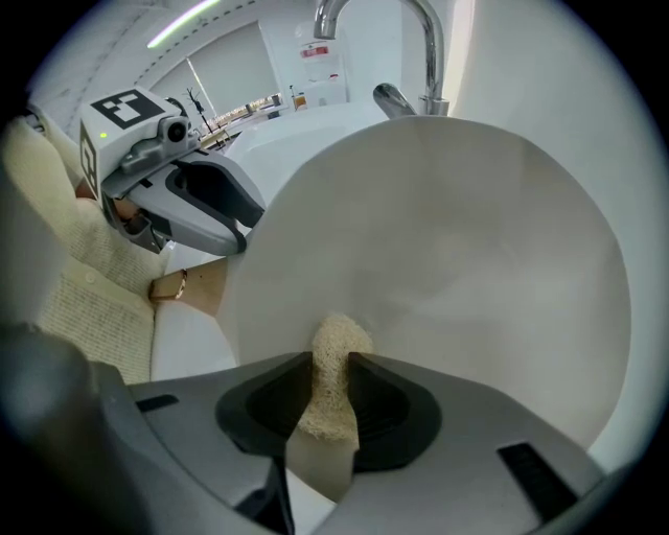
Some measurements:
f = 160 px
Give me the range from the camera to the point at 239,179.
That's 12.3 centimetres.
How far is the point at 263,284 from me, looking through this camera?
Roughly 12.8 centimetres from the viewpoint.
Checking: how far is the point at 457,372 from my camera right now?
Approximately 10.8 centimetres.
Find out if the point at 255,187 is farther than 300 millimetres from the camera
No.
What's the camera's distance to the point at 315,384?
About 10.5 centimetres.
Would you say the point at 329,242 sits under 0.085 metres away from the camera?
No.
